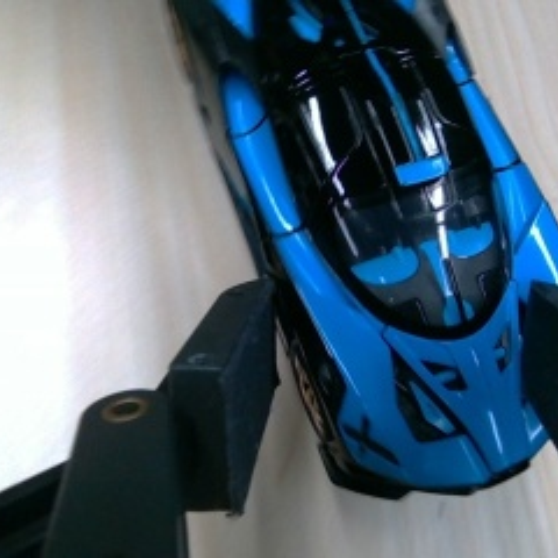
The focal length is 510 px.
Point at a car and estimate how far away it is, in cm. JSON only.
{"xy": [401, 226], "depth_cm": 8.6}
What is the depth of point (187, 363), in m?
0.064
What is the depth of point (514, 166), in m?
0.095
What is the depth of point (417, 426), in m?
0.087
